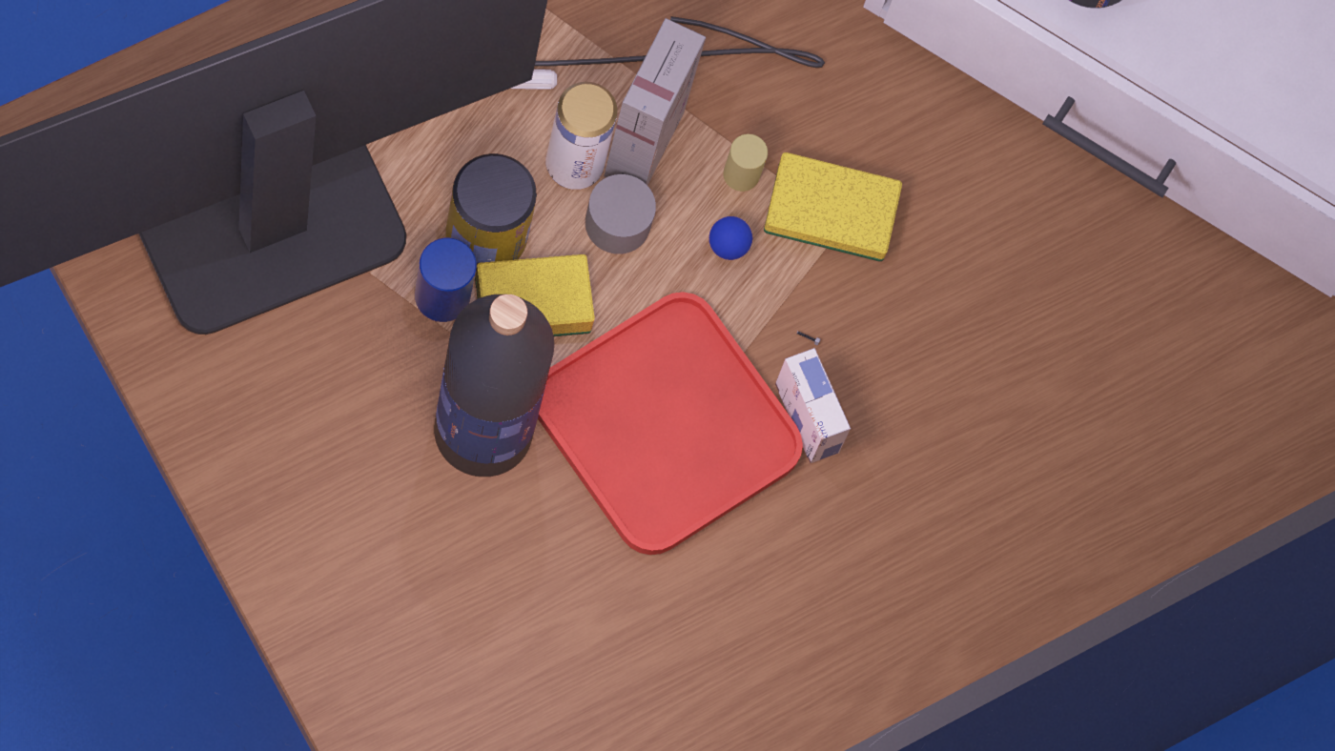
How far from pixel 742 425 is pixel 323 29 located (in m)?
0.585

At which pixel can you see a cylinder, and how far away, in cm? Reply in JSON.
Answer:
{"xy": [620, 213], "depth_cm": 386.6}

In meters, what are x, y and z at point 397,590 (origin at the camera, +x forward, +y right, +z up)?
(3.780, -0.236, -0.188)

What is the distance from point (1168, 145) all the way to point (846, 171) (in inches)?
11.47

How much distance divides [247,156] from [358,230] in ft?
0.737

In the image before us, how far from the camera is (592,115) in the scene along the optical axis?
379.7cm

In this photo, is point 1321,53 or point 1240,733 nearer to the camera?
point 1321,53

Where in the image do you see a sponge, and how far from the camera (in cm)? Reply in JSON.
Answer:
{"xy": [832, 207], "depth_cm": 391.1}

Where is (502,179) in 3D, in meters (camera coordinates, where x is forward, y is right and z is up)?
(3.794, -0.145, 0.172)

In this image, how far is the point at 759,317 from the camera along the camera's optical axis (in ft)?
12.782

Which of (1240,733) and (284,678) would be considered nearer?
(284,678)

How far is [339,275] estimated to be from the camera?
12.649 ft

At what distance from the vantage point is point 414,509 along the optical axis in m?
3.805

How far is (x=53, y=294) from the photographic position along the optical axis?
4473mm

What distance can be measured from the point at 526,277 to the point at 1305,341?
2.350 ft

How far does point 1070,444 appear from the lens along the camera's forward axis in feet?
12.765

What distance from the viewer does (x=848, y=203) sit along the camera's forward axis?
3.914 m

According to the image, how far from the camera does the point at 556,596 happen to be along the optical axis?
12.445 feet

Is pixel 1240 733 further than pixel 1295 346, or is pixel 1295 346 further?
pixel 1240 733
